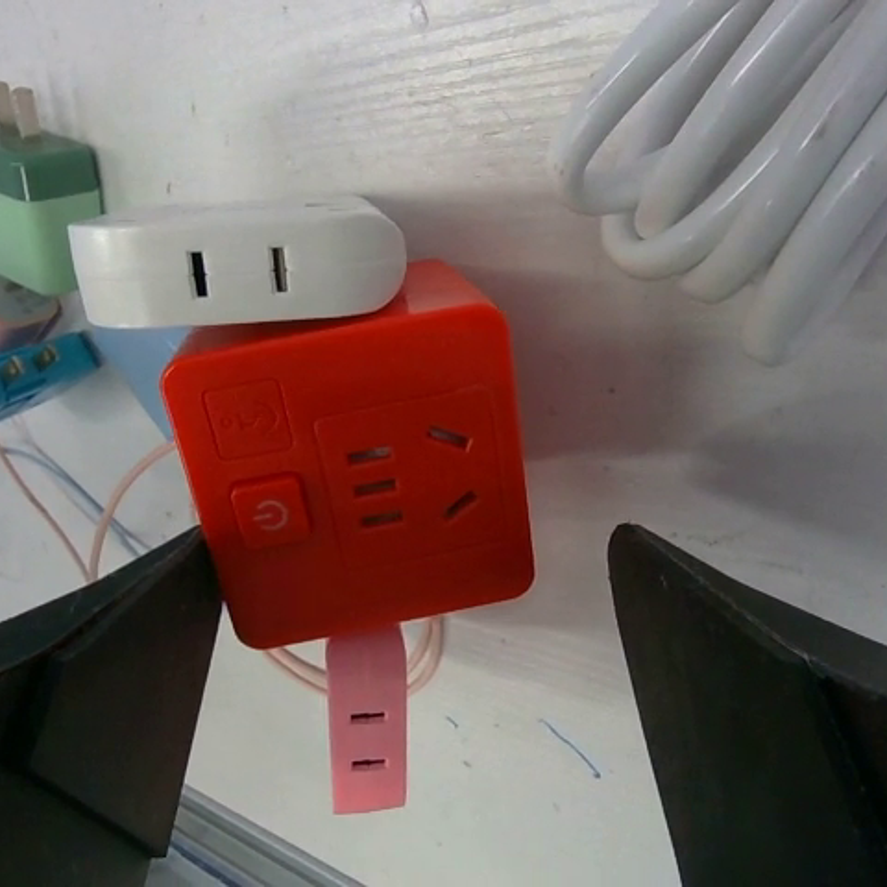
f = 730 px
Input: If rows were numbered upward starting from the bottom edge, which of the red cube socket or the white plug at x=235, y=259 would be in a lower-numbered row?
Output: the red cube socket
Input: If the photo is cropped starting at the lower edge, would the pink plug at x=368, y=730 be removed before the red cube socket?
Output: yes
